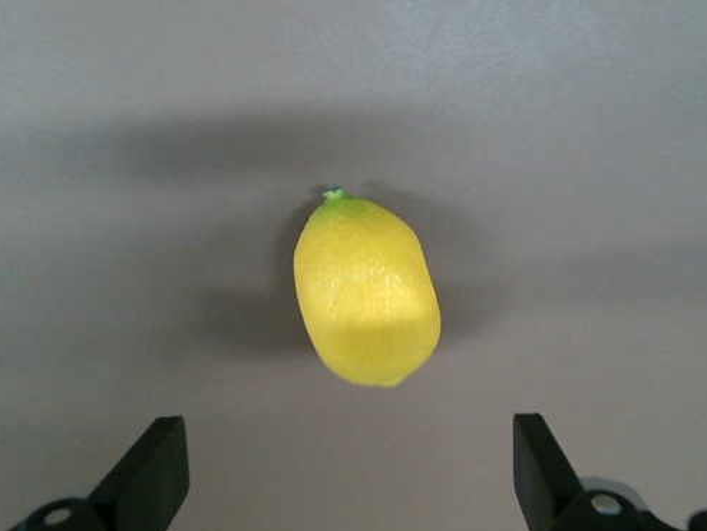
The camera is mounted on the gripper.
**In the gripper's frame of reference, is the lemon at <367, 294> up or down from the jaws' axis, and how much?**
2.3 cm up

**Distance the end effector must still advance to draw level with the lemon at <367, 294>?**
6.3 cm

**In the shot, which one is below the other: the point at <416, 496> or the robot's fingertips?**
the point at <416, 496>

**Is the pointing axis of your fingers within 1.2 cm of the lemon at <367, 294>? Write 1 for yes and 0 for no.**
0

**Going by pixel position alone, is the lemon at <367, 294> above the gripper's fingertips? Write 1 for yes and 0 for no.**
1

